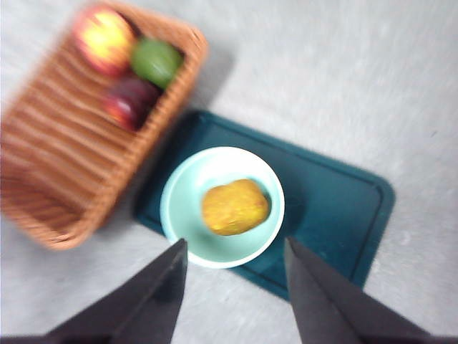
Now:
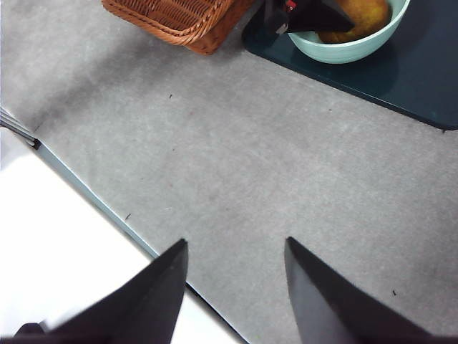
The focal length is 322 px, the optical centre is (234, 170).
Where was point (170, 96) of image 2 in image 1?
[62, 280]
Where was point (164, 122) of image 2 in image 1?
[54, 315]
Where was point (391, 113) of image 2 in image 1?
[282, 303]
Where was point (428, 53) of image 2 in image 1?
[308, 237]
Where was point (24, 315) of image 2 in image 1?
out of view
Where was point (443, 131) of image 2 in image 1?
hidden
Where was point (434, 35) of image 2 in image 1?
[312, 216]
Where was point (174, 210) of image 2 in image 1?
out of view
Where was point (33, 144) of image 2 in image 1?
out of view
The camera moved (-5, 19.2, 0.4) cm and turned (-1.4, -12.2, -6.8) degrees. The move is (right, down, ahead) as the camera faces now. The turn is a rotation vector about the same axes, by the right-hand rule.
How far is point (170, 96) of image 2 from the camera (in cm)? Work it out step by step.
Match in image 1: (62, 280)
Lens distortion: small
Without the rotation = (62, 280) rotated by (1.4, 12.2, 6.8) degrees = (133, 247)
Parallax in y = 247 - 96 = 151 px
Pixels from centre = 247 - 170 = 77 px
Depth = (focal length * move down - pixels from centre * move ahead) / parallax = (322 * 19.2 - 77 * 0.4) / 151 = (6182.4 - 30.8) / 151 = 6151.6 / 151 = 40.7 cm
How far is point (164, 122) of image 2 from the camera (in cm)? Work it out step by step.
Match in image 1: (54, 315)
Lens distortion: small
Without the rotation = (54, 315) rotated by (1.4, 12.2, 6.8) degrees = (123, 277)
Parallax in y = 277 - 122 = 155 px
Pixels from centre = 277 - 170 = 107 px
Depth = (focal length * move down - pixels from centre * move ahead) / parallax = (322 * 19.2 - 107 * 0.4) / 155 = (6182.4 - 42.8) / 155 = 6139.6 / 155 = 39.6 cm
